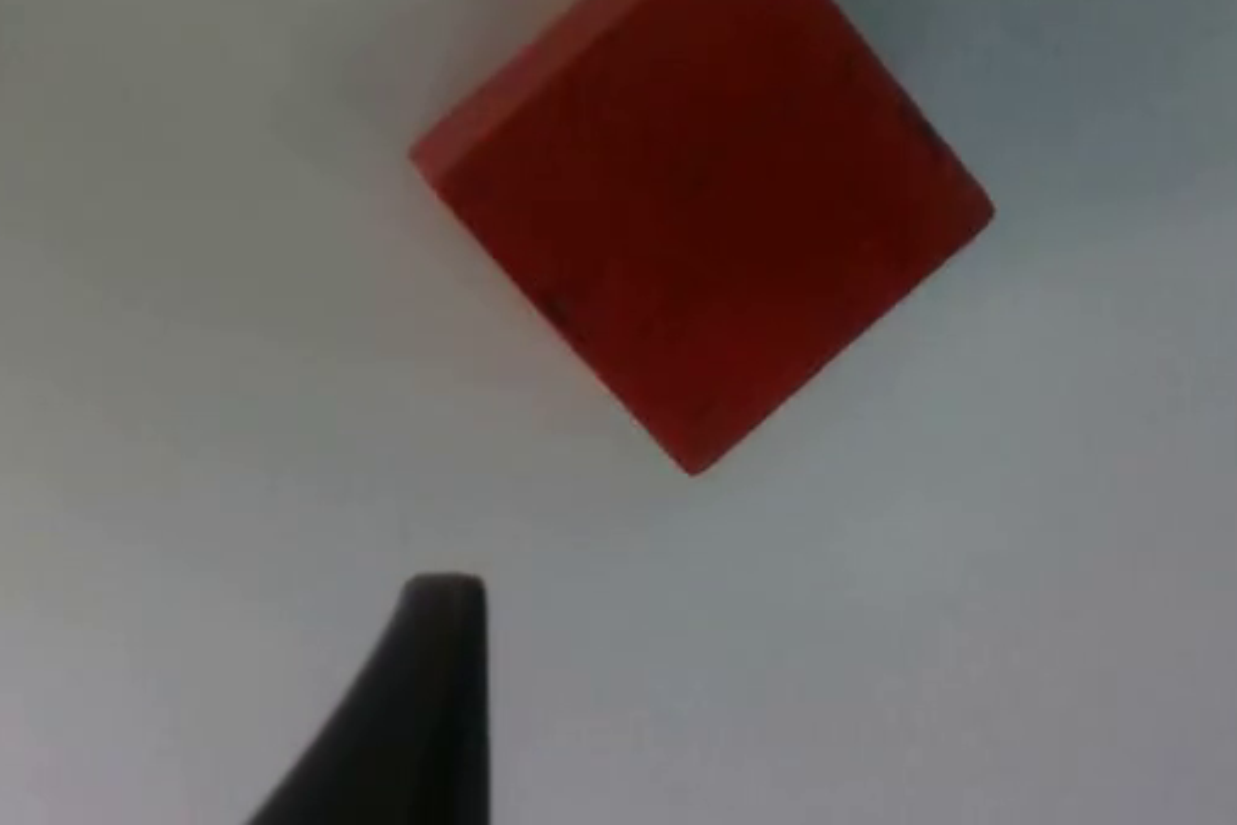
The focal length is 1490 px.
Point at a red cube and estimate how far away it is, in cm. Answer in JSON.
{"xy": [701, 216], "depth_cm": 18.1}
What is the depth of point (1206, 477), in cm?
24.5
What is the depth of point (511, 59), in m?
0.23
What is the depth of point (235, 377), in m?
0.23
